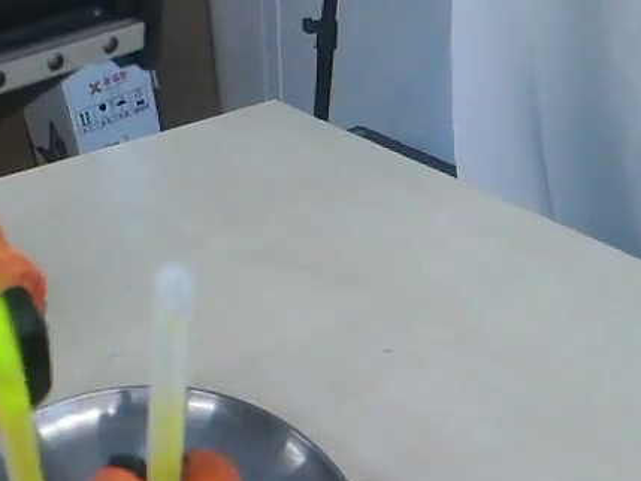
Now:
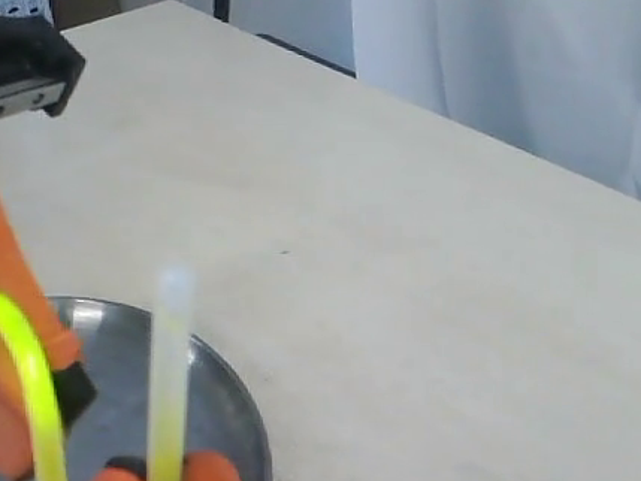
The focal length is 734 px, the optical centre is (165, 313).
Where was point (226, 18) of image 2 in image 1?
[326, 117]
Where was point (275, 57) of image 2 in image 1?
[377, 157]
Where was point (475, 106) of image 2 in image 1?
[581, 208]
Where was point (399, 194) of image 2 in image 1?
[505, 299]
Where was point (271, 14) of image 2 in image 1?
[369, 109]
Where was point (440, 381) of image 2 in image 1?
out of view
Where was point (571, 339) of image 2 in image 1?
out of view
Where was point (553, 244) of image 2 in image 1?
out of view
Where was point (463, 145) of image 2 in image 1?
[571, 252]
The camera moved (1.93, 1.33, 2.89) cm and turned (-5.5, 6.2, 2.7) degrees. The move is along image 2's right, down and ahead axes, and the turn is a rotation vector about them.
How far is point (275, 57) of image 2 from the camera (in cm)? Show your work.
In image 1: (377, 157)
Lens distortion: small
With the camera's turn undone = (377, 157) rotated by (5.5, -6.2, -2.7) degrees = (288, 78)
Parallax in y = 78 - 57 = 21 px
Pixels from centre = 78 - 313 = -235 px
Depth = (focal length × move down - pixels from centre × move ahead) / parallax = (734 × 1.33 - (-235) × 2.89) / 21 = (976.22 - (-679.15)) / 21 = 1655.37 / 21 = 78.8 cm
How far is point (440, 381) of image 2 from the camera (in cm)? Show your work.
In image 1: out of view, so can't triangulate
Estimated depth ≈ 41.7 cm
